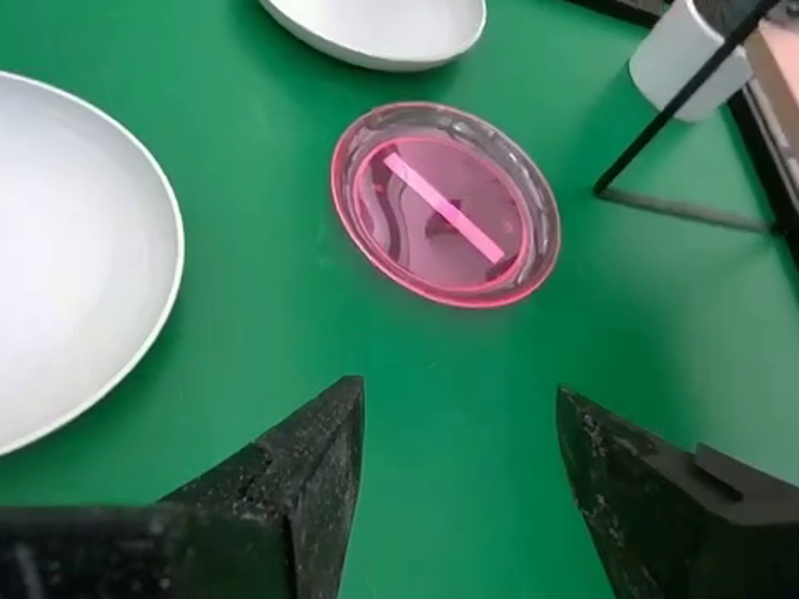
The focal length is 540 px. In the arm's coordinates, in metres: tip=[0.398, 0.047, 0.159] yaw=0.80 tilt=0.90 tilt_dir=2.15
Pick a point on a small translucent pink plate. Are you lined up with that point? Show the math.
Small translucent pink plate: at (440, 188)
Going straight down, the gripper lands at: (328, 511)
Offset right in the picture ~ 0.059 m
Offset up in the picture ~ 0.200 m
Picture right, in the arm's axes = (cos(yaw), sin(yaw)) = (cos(0.80), sin(0.80)) = (0.697, 0.717)
Picture up, in the arm's axes = (-sin(yaw), cos(yaw)) = (-0.717, 0.697)
Move = offset right * picture right + offset up * picture up = 0.059 * (0.697, 0.717) + 0.200 * (-0.717, 0.697) = (-0.102, 0.182) m
Target = tip + move = (0.398, 0.047) + (-0.102, 0.182) = (0.296, 0.229) m
Distance to move = sqrt((-0.102)**2 + 0.182**2) = 0.209 m
Lined up (within 0.02 m)? 0.209 >= 0.02, so no
